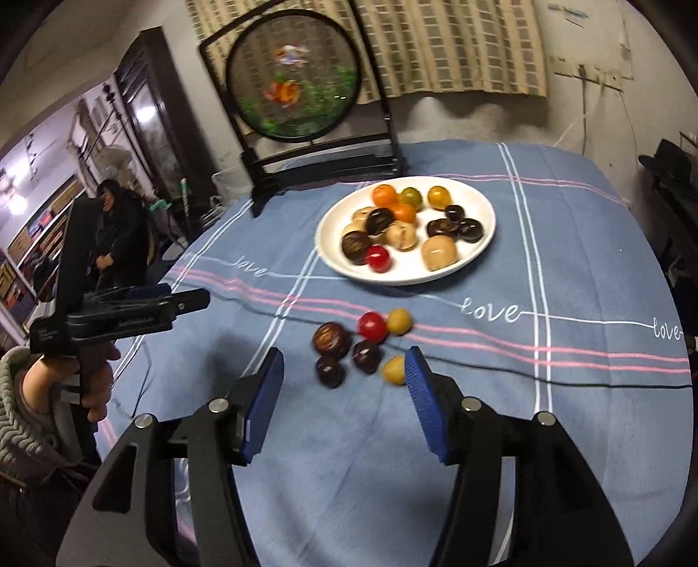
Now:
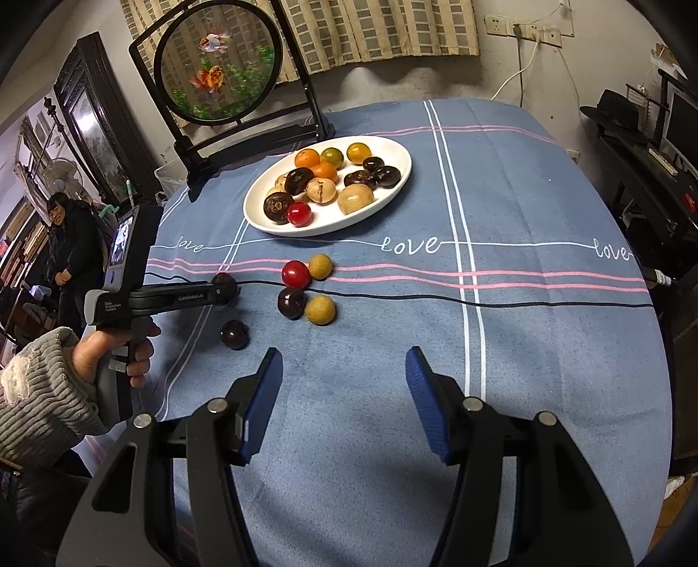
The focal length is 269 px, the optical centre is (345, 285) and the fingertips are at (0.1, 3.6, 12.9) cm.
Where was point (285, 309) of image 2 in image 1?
[360, 362]
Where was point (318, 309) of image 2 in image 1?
[397, 370]
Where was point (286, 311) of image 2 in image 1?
[361, 364]
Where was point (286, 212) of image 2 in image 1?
[365, 255]
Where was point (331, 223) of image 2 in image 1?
[415, 277]
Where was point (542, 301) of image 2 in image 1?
[605, 382]
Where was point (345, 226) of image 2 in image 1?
[427, 280]
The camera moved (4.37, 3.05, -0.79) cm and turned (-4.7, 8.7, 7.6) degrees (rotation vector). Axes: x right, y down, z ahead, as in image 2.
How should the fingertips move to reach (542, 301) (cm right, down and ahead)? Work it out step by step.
In image 1: (605, 382)
Lens distortion: too large to triangulate
Depth by eye ≈ 19.2 cm
Right of the camera ≈ 17.6 cm
Down from the camera ≈ 1.4 cm
From the fingertips = (right, down, depth) - fingertips = (17.6, 1.4, 19.2) - (0.1, 3.6, 12.9) = (17.5, -2.2, 6.3) cm
Between the fingers? no
